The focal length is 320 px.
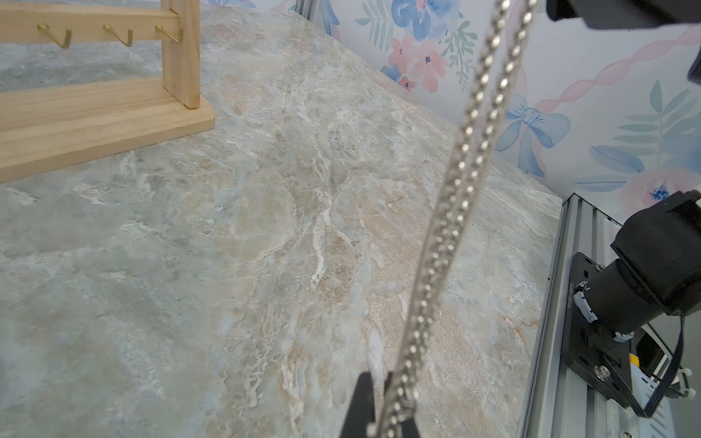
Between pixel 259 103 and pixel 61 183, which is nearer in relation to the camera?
pixel 61 183

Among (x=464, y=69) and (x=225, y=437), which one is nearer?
(x=225, y=437)

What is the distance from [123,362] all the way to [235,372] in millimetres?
62

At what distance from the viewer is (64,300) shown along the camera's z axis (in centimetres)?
21.6

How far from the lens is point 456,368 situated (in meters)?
0.26

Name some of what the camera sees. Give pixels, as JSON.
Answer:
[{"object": "chain", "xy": [463, 160]}]

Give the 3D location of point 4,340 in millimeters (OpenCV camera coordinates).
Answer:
(-187, 61, 195)

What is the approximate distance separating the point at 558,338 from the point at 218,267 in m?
0.34

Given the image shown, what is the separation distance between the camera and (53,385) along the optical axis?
0.19m

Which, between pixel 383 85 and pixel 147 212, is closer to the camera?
pixel 147 212

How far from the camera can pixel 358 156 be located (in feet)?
1.39

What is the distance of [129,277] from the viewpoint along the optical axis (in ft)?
0.78

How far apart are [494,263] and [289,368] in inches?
10.21

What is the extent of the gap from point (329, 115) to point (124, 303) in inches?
13.24

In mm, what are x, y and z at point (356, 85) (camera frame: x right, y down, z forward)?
(13, -228, 572)

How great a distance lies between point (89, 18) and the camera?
0.26 m

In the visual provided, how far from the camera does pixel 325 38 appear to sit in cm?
67.6

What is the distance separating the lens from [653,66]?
44.3 centimetres
